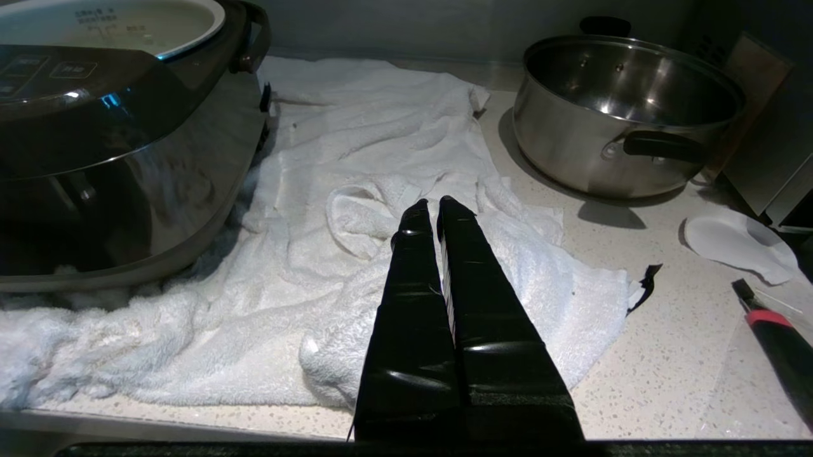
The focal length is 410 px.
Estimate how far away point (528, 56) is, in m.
0.53
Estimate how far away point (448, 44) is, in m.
0.69
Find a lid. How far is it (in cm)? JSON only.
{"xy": [159, 27], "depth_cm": 48.5}
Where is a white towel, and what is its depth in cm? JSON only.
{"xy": [246, 334], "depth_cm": 33.1}
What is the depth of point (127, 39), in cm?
48.8
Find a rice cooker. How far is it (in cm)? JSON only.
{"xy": [134, 99], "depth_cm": 26.0}
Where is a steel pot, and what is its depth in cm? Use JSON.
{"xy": [627, 106], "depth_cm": 59.0}
